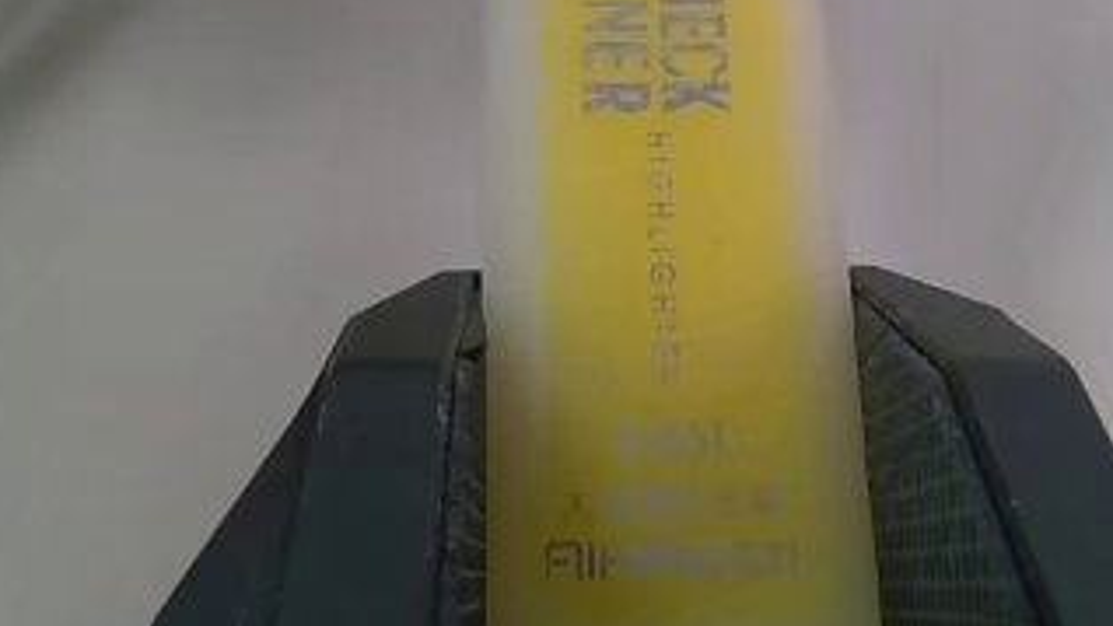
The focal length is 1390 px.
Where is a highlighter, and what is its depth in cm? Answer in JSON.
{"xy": [666, 50], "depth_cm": 9.5}
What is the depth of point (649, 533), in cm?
8.4
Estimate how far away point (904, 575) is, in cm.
7.7
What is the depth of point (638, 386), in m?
0.087
